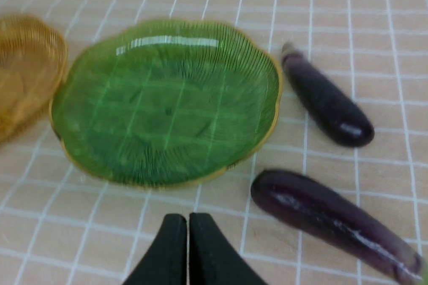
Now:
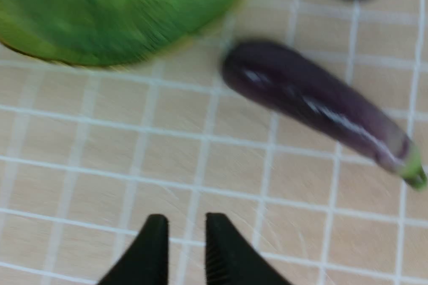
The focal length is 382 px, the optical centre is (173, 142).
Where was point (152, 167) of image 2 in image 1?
hidden
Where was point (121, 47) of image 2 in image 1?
[168, 178]
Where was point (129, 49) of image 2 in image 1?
[175, 179]
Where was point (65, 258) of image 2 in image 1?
out of view
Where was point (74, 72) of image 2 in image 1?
[129, 196]
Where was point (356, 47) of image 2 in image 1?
[361, 184]
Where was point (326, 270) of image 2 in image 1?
out of view
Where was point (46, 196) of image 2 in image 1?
out of view
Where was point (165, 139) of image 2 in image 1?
hidden
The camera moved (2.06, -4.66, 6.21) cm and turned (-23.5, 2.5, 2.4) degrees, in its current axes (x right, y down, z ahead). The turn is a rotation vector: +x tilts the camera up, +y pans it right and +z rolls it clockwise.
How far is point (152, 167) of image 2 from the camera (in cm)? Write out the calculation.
In image 1: hidden, so can't triangulate
Estimated depth ~ 30.7 cm
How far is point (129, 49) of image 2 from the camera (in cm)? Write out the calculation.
In image 1: (175, 179)
Lens distortion: small
With the camera's turn undone = (175, 179) rotated by (23.5, -2.5, -2.4) degrees = (156, 18)
Shift in y = 18 - 49 = -31 px
Pixels from centre = 18 - 142 = -124 px
Depth = (focal length * move down - pixels from centre * move ahead) / shift = (382 * (-4.66) - (-124) * 6.21) / (-31) = (-1780.12 - (-770.04)) / (-31) = -1010.08 / (-31) = 32.6 cm
